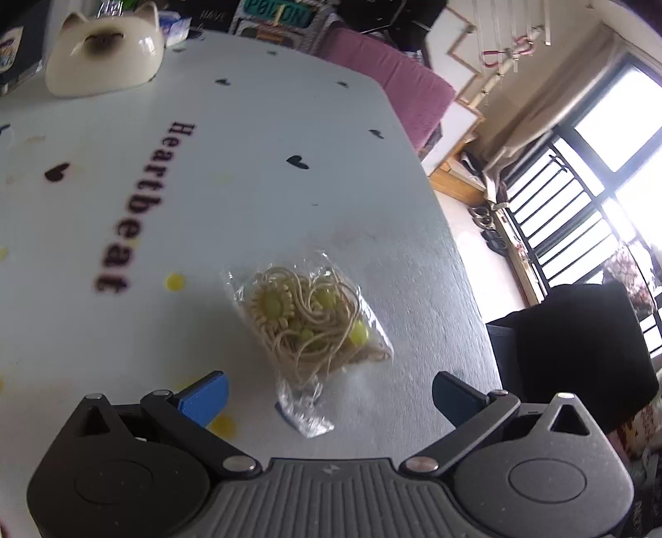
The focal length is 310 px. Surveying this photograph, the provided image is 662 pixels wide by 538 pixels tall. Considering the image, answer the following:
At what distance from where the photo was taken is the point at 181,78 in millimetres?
318

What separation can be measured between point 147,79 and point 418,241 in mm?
420

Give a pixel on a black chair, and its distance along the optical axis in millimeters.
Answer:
(579, 352), 706 millimeters

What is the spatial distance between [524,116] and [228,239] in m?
2.806

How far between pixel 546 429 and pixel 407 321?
203 mm

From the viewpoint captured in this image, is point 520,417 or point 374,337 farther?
point 374,337

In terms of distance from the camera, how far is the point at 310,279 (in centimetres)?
19.6

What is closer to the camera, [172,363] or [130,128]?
[172,363]

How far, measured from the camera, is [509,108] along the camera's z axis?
6.061 ft

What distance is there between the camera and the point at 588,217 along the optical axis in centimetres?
158.5

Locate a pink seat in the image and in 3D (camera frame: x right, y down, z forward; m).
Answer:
(388, 83), at (0.293, -1.090, 1.235)

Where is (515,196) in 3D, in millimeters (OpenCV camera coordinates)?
(1604, -911, 2203)

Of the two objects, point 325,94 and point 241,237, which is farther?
point 325,94

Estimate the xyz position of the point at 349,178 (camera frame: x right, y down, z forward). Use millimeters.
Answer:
(23, -142, 335)

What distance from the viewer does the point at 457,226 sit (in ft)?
6.659

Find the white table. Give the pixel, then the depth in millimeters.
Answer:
(207, 186), 241 millimeters

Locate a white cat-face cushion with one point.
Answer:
(103, 54)

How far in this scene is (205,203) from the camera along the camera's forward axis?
0.232m

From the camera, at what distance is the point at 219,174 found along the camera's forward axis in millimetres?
254

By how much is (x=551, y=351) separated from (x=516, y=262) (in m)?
1.578

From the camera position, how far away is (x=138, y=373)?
0.494 feet
